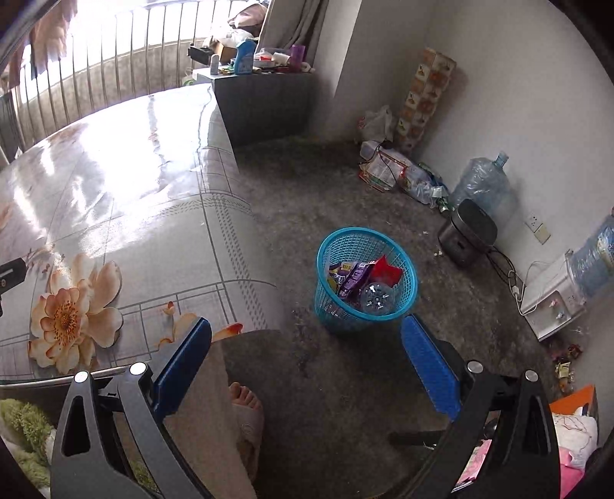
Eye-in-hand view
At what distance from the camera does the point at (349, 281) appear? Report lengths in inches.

21.7

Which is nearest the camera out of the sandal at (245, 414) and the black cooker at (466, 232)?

sandal

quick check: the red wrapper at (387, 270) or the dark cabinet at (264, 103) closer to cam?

red wrapper

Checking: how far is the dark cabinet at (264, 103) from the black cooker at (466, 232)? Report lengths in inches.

43.4

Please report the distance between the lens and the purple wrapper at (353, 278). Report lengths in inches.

21.4

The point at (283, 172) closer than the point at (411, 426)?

Nope.

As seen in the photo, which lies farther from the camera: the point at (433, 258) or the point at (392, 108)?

point at (392, 108)

